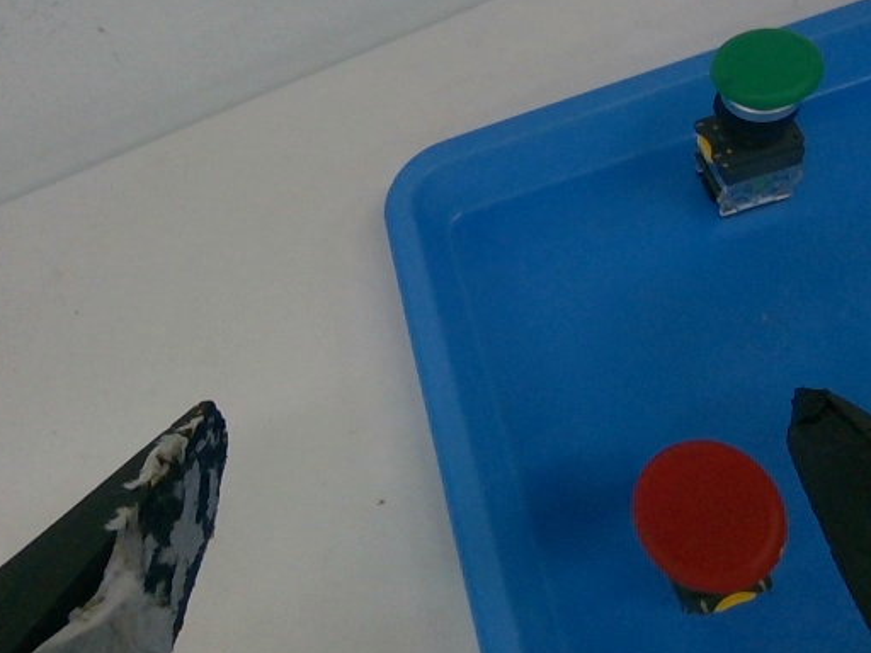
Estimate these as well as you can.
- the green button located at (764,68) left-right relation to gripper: Right
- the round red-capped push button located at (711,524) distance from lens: 17.2 cm
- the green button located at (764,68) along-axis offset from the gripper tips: 17.5 cm
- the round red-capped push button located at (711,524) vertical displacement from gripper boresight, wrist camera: 7.3 cm down
